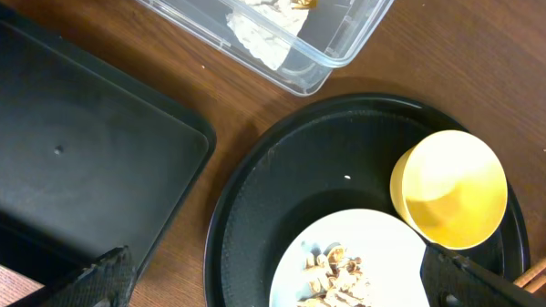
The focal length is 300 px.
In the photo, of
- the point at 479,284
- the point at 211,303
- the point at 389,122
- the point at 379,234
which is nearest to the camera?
the point at 479,284

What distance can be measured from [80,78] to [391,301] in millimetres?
398

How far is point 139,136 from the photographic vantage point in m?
0.304

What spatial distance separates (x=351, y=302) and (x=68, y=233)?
0.941ft

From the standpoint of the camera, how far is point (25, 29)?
0.297 m

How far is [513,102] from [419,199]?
190 mm

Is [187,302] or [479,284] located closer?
[479,284]

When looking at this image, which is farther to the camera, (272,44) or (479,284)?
(272,44)

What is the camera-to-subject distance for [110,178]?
296mm

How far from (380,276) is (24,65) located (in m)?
0.425

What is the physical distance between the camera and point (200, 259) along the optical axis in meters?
0.301

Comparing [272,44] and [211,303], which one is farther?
[272,44]

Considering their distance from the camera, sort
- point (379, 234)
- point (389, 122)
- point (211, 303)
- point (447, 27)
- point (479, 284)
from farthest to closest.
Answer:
1. point (447, 27)
2. point (389, 122)
3. point (379, 234)
4. point (211, 303)
5. point (479, 284)

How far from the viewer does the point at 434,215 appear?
0.333 metres

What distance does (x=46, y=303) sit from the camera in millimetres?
62

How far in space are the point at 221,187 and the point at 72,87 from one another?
0.588 ft

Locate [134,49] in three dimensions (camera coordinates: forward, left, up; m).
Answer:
(0.314, 0.146, 0.109)

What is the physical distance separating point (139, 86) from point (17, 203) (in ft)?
0.522

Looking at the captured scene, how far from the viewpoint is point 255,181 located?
0.314 meters

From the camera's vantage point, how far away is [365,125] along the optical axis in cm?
33.7

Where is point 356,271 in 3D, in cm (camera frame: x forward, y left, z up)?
(31.0, -8.9, -12.6)

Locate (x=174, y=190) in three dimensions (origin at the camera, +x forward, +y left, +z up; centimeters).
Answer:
(30.3, 10.0, -3.8)

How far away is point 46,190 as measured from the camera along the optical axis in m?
0.288
